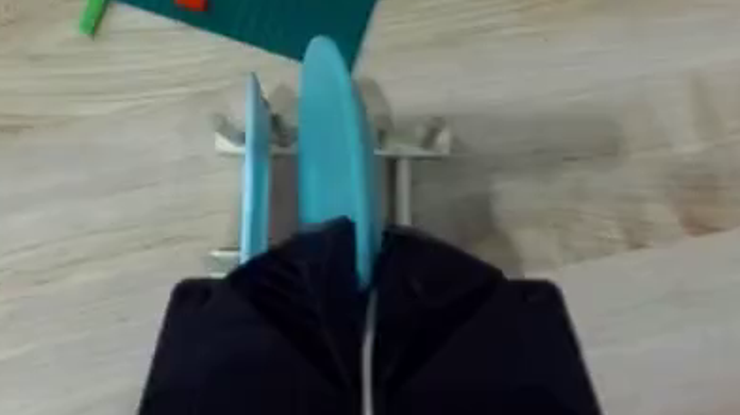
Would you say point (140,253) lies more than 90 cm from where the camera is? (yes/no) No
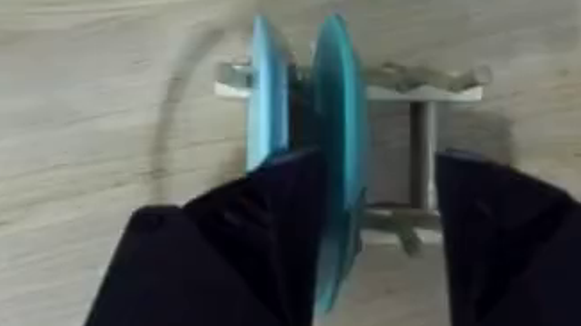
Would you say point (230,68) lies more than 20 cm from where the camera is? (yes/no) Yes
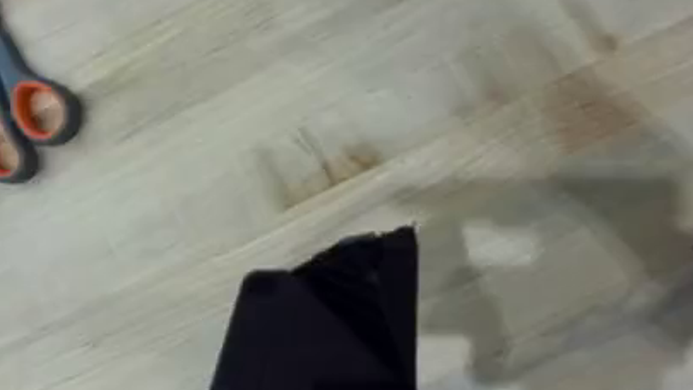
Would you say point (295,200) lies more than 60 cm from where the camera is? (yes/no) No
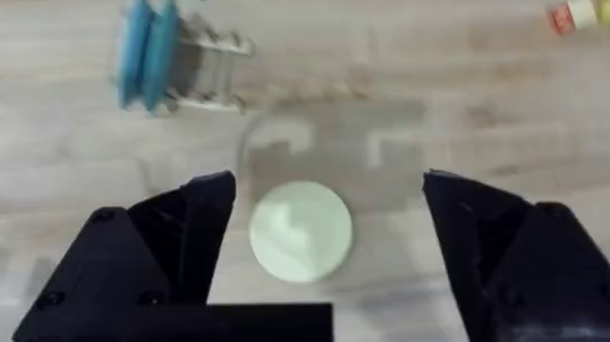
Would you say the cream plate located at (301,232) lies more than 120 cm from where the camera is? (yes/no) No
